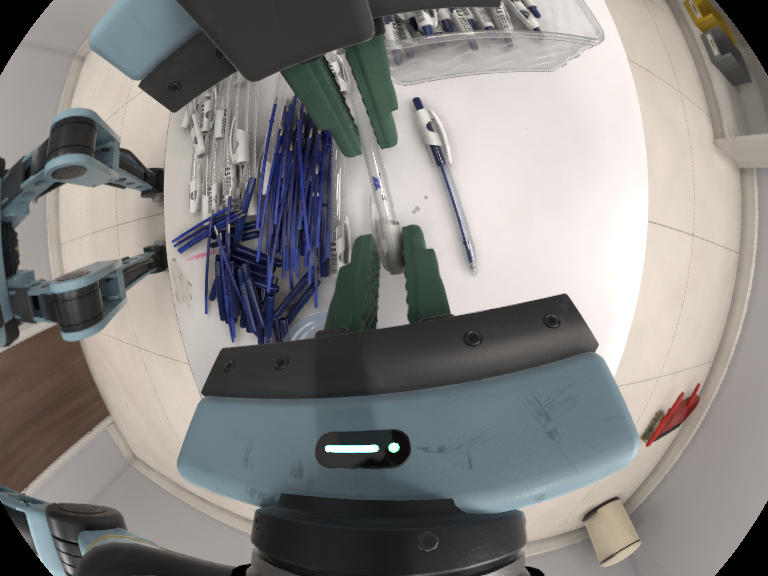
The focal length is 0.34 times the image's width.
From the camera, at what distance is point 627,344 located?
522 mm

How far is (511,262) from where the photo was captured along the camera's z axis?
18.9 cm

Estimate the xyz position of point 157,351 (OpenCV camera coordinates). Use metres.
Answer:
(-0.854, 0.239, 0.720)

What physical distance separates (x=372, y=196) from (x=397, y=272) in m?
0.045

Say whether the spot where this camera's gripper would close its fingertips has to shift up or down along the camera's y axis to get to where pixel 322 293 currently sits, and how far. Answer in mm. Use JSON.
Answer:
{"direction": "down", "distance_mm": 29}

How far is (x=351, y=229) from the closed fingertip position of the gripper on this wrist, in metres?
0.057

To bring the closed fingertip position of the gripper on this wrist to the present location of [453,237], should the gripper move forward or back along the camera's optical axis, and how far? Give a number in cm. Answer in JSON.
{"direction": "forward", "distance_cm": 3.9}

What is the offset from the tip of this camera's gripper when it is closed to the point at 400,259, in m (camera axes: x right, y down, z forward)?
(0.005, 0.009, -0.005)

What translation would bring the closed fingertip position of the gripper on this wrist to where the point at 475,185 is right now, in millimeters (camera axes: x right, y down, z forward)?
(64, -51, 27)

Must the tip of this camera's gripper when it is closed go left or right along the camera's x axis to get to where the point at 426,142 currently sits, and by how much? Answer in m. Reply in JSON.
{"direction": "right", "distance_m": 0.026}

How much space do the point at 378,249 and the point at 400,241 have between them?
0.048 feet

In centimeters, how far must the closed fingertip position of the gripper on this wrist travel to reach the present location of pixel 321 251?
6.9

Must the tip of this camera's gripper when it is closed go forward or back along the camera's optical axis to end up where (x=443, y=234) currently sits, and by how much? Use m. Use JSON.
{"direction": "forward", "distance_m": 0.039}

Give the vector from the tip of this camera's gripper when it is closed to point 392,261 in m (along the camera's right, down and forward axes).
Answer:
(0.001, 0.010, -0.005)

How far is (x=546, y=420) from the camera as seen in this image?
1.49 inches

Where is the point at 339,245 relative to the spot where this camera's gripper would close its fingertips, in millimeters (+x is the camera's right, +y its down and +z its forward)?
(-36, -6, 40)

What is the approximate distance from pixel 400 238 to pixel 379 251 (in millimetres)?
15

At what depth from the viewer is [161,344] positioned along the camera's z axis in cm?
70.5

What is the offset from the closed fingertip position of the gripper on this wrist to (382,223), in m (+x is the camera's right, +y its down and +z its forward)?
(-0.005, -0.010, -0.009)

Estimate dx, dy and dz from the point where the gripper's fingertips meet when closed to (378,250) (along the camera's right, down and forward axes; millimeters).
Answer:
(-7, 3, 1)
